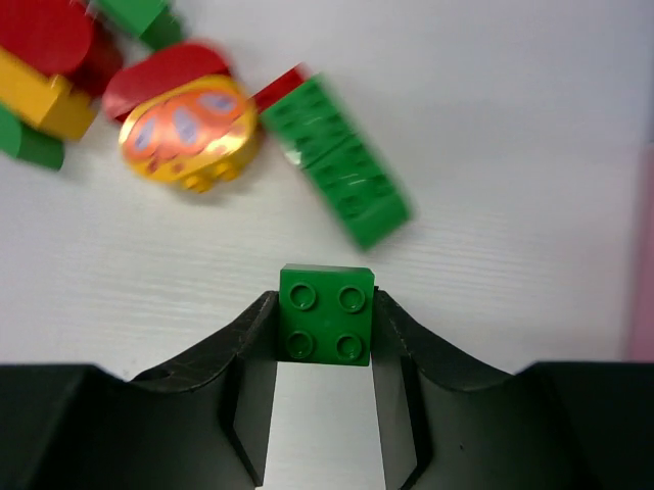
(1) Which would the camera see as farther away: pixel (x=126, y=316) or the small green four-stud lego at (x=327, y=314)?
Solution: Pixel (x=126, y=316).
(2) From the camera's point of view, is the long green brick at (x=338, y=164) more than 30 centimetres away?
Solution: No.
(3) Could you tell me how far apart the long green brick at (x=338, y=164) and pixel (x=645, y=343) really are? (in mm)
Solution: 182 millimetres.
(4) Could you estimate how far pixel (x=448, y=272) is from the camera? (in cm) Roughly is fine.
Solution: 21 centimetres.
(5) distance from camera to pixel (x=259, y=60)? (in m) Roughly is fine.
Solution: 0.21 metres.
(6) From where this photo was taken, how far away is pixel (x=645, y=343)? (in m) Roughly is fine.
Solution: 0.20 metres.
